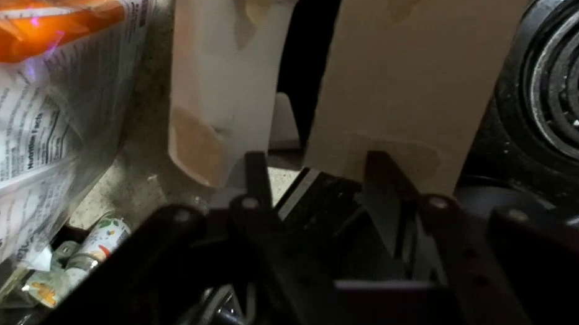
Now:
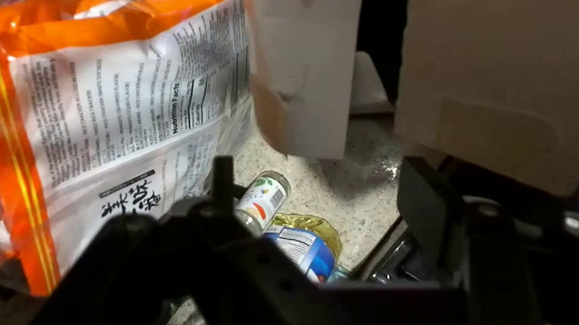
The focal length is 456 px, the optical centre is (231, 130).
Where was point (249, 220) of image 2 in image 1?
[94, 264]
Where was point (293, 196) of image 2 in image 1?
hidden
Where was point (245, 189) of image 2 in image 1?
[86, 232]
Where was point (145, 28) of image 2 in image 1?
[10, 51]
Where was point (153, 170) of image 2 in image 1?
out of view
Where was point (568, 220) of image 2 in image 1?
on the gripper
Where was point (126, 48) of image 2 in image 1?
out of view
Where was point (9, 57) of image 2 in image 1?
out of view
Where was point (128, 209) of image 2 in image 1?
out of view
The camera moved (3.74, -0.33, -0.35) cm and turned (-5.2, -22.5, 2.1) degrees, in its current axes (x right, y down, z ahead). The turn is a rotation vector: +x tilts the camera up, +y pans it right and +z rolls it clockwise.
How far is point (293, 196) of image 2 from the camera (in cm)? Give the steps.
Match in image 1: hidden, so can't triangulate
Estimated depth ~ 60.6 cm
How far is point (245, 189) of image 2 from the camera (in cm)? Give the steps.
Match in image 1: (86, 232)
Lens distortion: small
Without the rotation = (86, 232) rotated by (5.2, 22.5, -2.1) degrees = (273, 187)
Parallax in x = 273 - 245 = 28 px
Pixels from centre = 273 - 231 = 42 px
Depth = (focal length * move right - pixels from centre * move ahead) / parallax = (456 * 3.74 - 42 * (-0.35)) / 28 = (1705.44 - (-14.7)) / 28 = 1720.14 / 28 = 61.4 cm
